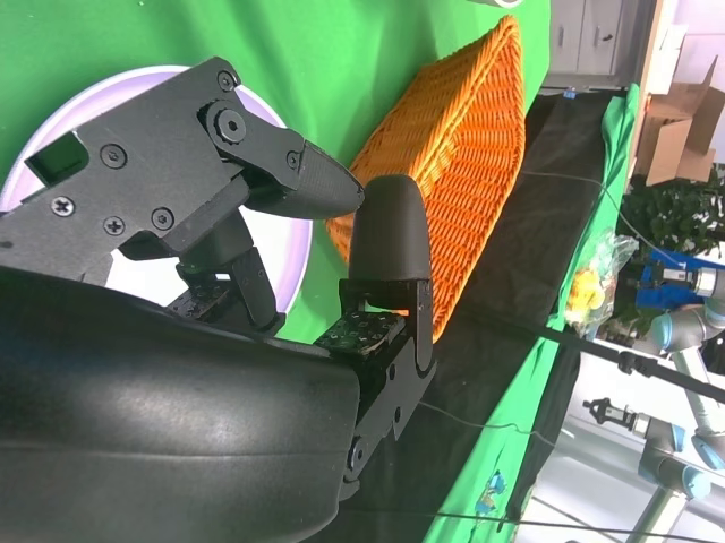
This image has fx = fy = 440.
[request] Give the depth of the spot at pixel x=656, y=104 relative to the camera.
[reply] 221.2 centimetres
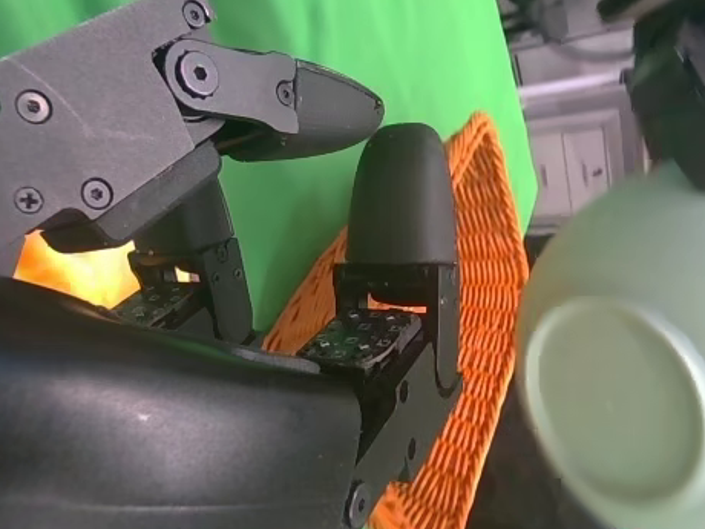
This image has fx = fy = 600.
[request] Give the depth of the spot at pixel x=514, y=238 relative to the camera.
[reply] 51.2 centimetres
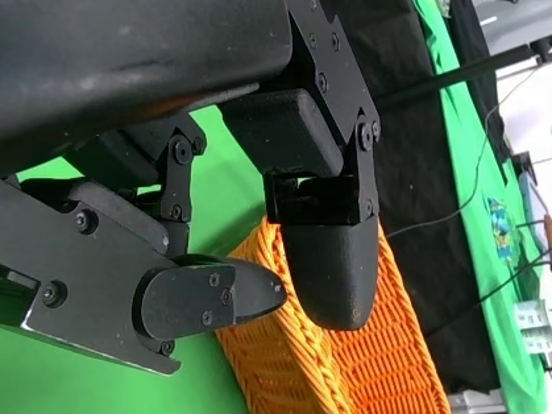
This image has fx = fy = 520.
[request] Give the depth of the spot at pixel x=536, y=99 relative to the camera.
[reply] 182.8 centimetres
